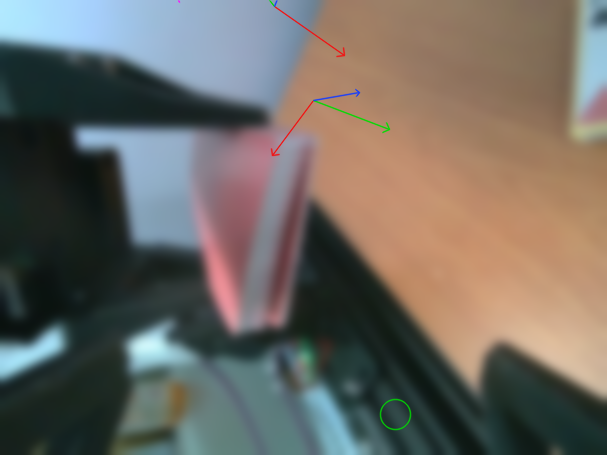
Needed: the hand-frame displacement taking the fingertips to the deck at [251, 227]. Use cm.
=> left by 1.7 cm; up by 2.3 cm; forward by 3.0 cm
